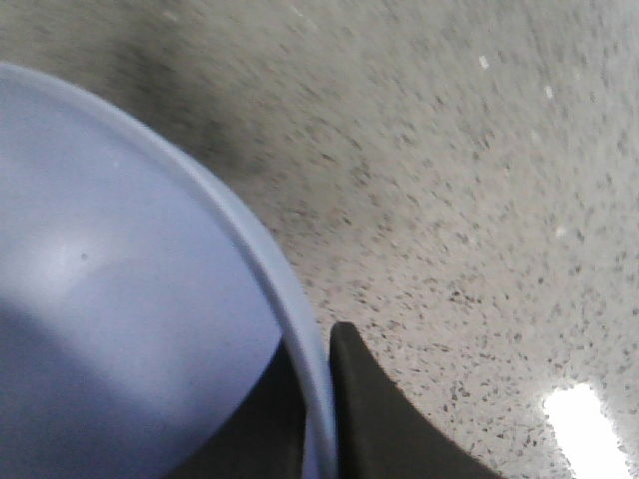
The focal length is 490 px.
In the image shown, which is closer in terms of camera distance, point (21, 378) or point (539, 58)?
point (21, 378)

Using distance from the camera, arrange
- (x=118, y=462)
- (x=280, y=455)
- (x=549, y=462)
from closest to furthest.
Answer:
(x=280, y=455) → (x=118, y=462) → (x=549, y=462)

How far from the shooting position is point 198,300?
153 mm

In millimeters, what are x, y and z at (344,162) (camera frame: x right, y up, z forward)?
(9, 28, 207)

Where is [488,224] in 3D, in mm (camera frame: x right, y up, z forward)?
(68, 2, 201)

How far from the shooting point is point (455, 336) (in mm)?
201

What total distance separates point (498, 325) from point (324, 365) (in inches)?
4.85

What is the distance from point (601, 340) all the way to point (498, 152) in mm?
86

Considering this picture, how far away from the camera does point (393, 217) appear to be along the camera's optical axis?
0.20m

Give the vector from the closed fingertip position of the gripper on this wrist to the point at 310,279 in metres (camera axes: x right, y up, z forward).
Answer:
(-0.006, 0.010, 0.089)

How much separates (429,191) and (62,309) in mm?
142

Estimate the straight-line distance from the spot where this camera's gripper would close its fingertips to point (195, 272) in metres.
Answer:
0.06

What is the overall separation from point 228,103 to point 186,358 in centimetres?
11.2

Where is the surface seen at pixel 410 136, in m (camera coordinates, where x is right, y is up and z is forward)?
(0.037, 0.039, 0.206)

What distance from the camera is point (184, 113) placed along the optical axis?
0.705ft

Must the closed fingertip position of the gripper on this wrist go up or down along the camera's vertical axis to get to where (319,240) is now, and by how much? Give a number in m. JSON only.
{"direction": "up", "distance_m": 0.027}

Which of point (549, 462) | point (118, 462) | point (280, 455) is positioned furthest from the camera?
point (549, 462)

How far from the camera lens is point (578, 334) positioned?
197mm

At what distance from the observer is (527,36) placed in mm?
204

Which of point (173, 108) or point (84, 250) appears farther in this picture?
point (173, 108)

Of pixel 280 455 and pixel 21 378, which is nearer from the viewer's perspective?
pixel 280 455

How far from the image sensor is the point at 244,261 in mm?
144

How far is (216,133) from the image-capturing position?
213 mm

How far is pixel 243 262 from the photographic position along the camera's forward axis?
145 millimetres

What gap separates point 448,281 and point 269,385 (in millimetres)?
132

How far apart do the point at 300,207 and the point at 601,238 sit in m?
0.12

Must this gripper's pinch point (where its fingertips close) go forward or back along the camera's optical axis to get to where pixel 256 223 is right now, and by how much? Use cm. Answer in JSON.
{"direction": "forward", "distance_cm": 3.3}
